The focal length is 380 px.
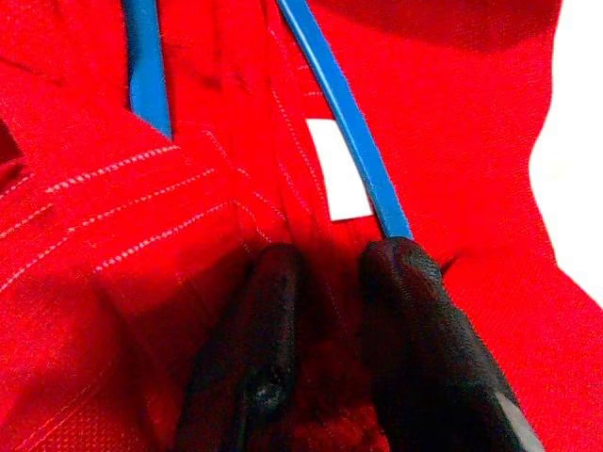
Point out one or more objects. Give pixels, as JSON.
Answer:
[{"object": "blue hanger", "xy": [349, 132]}]

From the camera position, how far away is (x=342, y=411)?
3.47 inches

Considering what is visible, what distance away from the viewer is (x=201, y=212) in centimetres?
8.6

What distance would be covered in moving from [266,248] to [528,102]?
126mm

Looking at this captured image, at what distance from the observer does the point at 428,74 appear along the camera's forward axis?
13.5cm

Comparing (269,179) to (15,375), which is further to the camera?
(269,179)

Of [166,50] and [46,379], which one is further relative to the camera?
[166,50]

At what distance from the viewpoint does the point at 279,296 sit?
0.240 ft

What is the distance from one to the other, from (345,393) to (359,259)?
33 mm

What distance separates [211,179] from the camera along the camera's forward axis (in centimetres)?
9.1

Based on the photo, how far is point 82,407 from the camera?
6.7 cm

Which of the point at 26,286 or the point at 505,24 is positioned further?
the point at 505,24

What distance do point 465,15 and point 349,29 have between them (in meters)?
0.05

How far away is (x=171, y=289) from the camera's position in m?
0.08

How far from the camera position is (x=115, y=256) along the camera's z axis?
0.07 meters

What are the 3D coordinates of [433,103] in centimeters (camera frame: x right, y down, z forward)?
(4.6, -4.1, 13.3)

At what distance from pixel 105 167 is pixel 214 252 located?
2.8 centimetres

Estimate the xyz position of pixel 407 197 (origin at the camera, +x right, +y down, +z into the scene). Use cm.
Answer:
(3.4, -0.8, 12.3)
